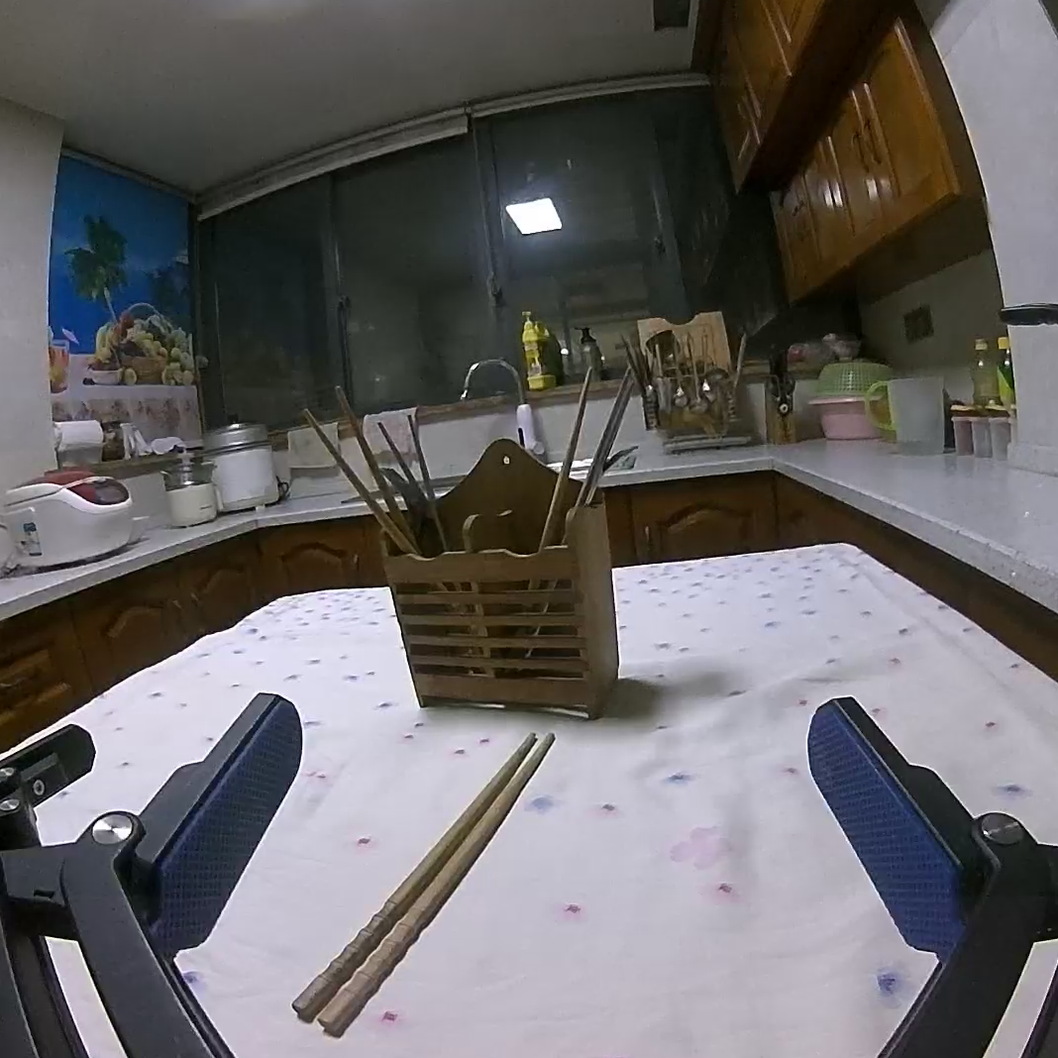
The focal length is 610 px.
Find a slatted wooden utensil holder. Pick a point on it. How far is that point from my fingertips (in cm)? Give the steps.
Where the fingertips would meet: pixel (556, 690), depth: about 12.9 cm
Slatted wooden utensil holder: pixel (501, 622), depth: about 40.2 cm
Forward = object depth - fingertip depth = 40.2 - 12.9 = 27.3 cm
Right of the fingertips: about -3.4 cm
Down from the fingertips: about 3.0 cm
Straight-line distance = sqrt(forward^2 + right^2 + down^2) = sqrt(27.3^2 + (-3.4)^2 + 3.0^2) = 27.7 cm
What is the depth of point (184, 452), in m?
1.879
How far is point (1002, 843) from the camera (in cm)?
5.6
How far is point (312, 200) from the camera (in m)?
2.194
